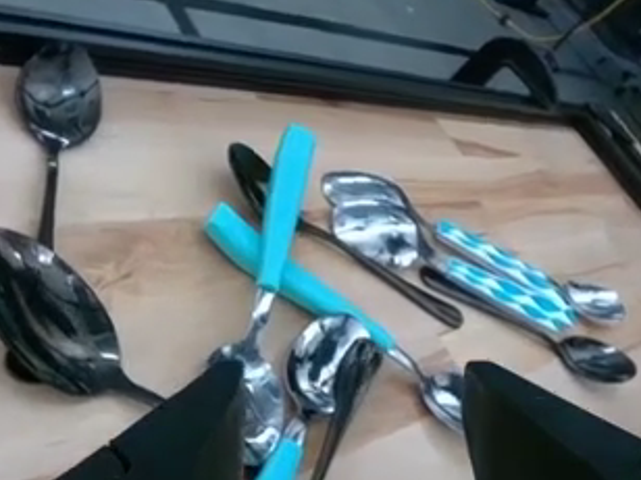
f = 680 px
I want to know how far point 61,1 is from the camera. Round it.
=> Point 61,1 appears at a camera distance of 71 inches.
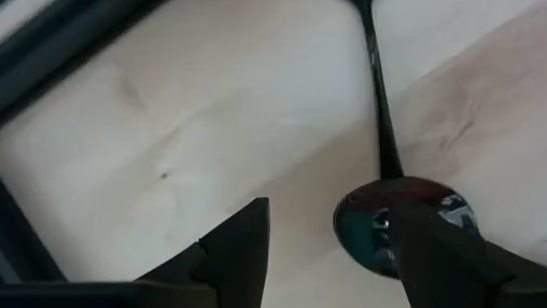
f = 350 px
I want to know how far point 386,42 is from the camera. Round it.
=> Point 386,42 appears at a camera distance of 6 inches.
